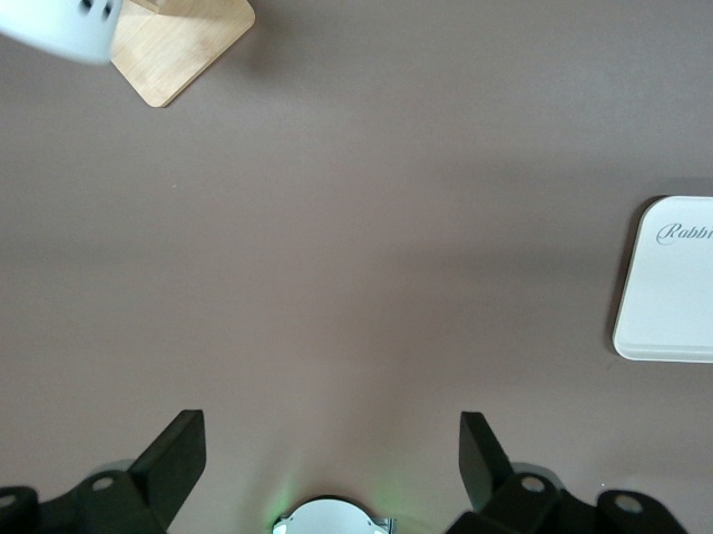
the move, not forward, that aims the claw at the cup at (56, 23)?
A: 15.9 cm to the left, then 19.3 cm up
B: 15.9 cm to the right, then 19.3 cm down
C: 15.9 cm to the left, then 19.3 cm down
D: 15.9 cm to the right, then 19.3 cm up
A
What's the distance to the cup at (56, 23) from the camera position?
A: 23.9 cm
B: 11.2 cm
A
